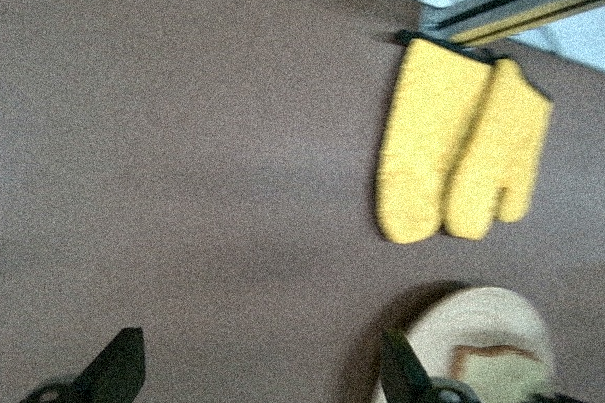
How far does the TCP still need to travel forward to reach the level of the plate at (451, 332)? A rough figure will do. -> about 348 millimetres
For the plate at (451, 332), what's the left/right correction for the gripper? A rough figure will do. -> right: 223 millimetres
